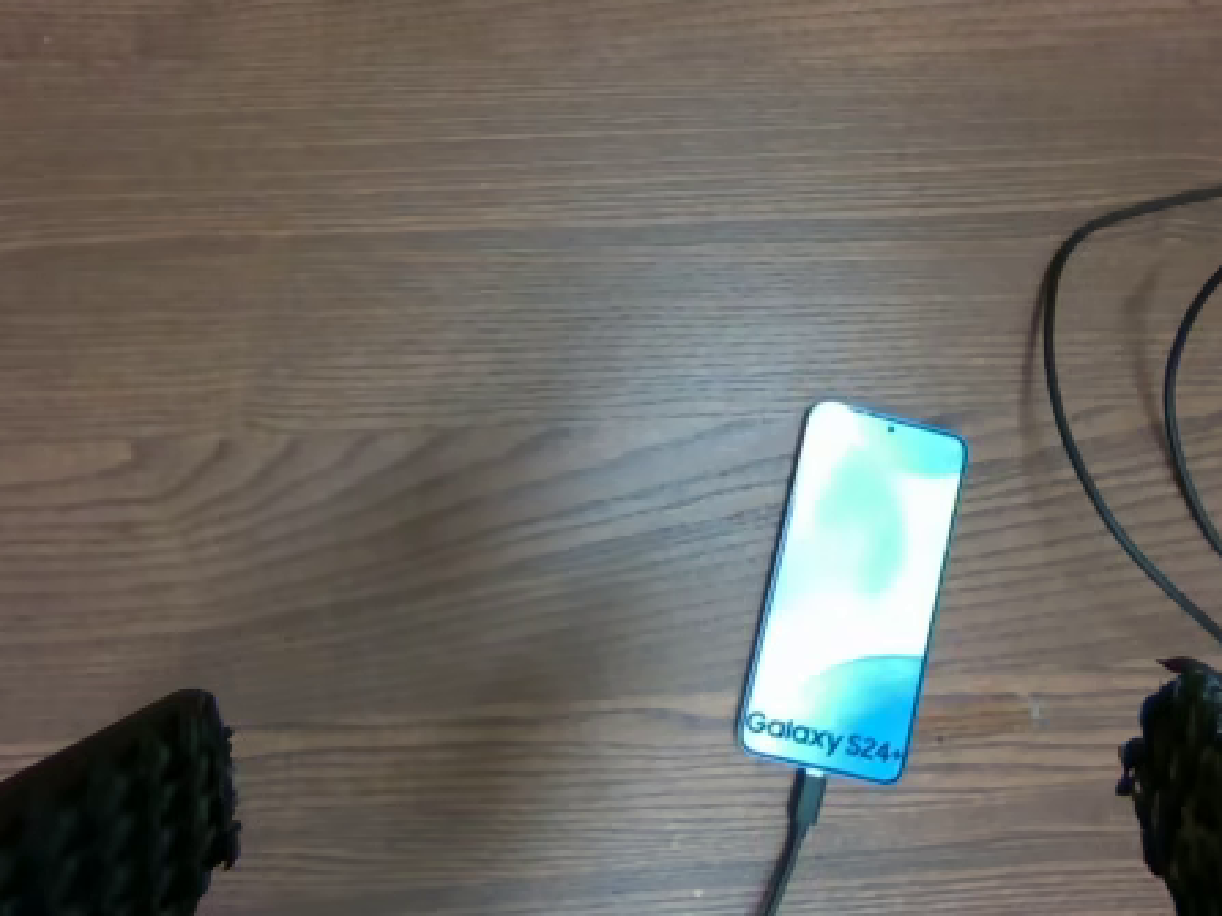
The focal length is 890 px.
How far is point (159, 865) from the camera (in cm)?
7.4
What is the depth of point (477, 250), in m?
0.40
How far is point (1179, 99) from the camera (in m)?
0.44
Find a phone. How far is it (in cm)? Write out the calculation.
Position in the image: (859, 570)
Edges: (815, 771), (892, 415)
Size in the image = sqrt((892 - 815)^2 + (771 - 415)^2) = 364 px
True size ≈ 15.9 cm
Distance from the camera = focal length * true size / size in the image = 890 * 15.9 / 364 = 38.9 cm
